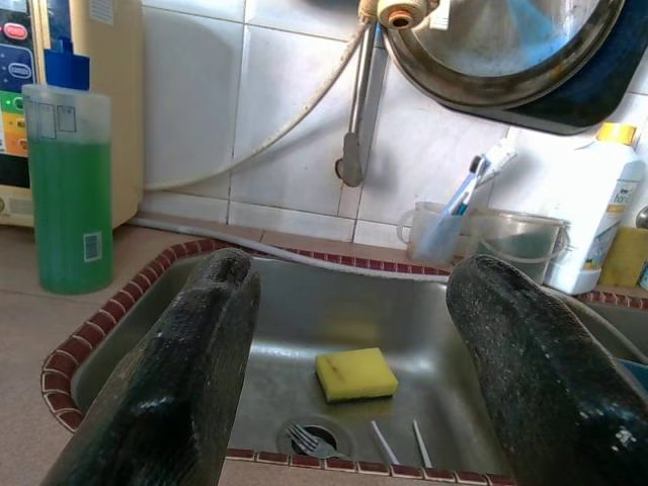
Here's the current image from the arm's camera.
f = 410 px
can see the yellow sponge ... true
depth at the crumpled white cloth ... not found
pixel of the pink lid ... can't see any pink lid
true distance the fork located at (310, 440) to the point at (324, 62) ... 0.476 m
greater camera distance (the point at (35, 444), the point at (174, 59)) ... the point at (174, 59)
